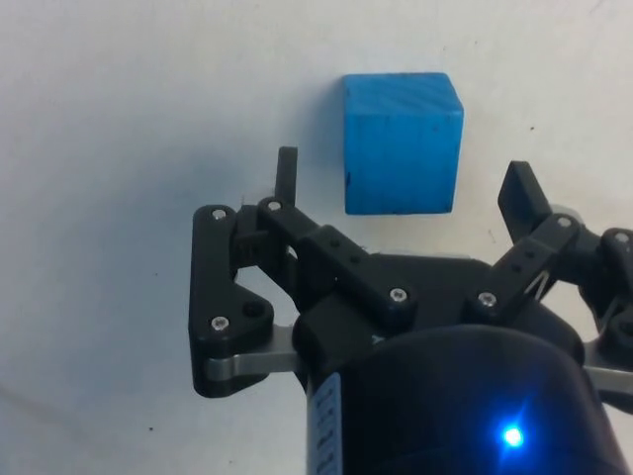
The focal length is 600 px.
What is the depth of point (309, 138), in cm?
30.8
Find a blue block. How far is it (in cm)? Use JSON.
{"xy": [402, 143], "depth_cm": 25.6}
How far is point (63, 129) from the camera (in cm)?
30.8
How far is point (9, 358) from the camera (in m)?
0.402
